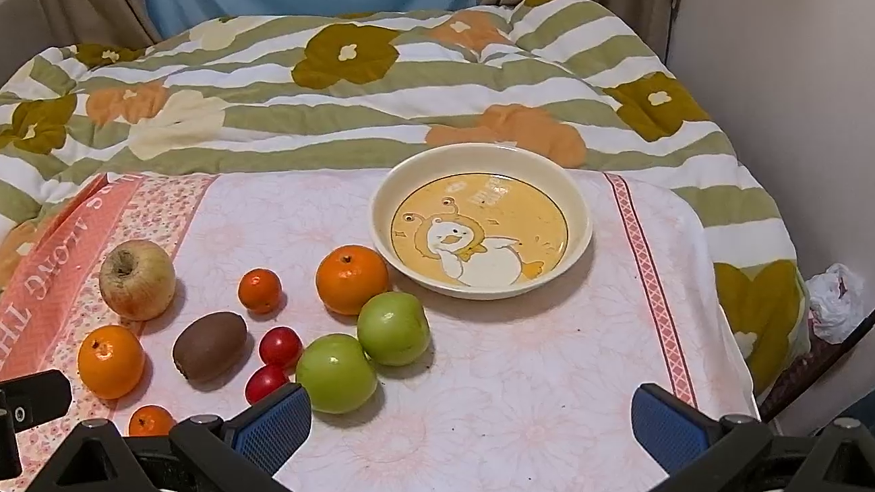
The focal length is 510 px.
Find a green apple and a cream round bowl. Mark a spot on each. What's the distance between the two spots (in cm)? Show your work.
Green apple: pixel (334, 370), depth ≈ 32.0 cm
Cream round bowl: pixel (454, 160), depth ≈ 50.9 cm
Offset in the image plane ≈ 19.4 cm
Depth offset = 50.9 − 32.0 = 18.9 cm
Distance = √(offset in the image plane² + depth offset²) = √(19.4² + 18.9²) = 27.1 cm
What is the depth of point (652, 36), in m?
1.40
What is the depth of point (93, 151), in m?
0.90
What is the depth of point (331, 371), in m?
0.32
